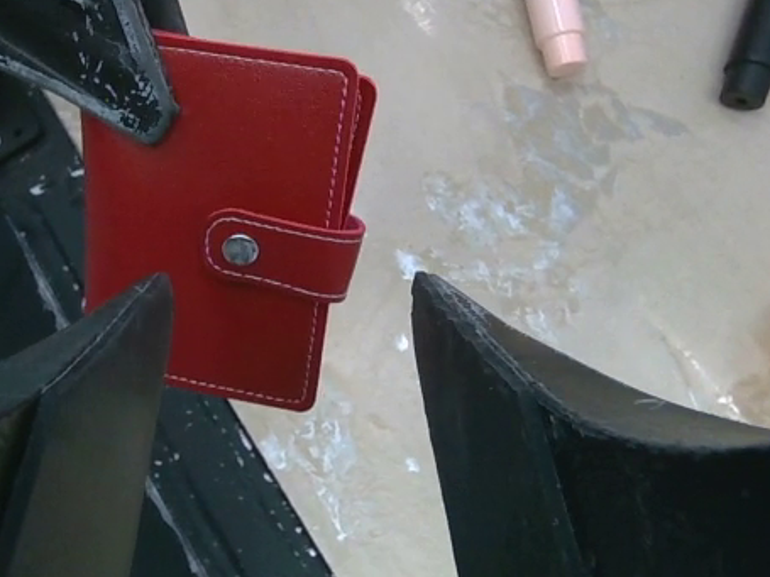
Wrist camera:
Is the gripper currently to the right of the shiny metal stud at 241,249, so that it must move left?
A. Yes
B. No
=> A.
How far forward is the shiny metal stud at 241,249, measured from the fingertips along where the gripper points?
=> 2.1 cm
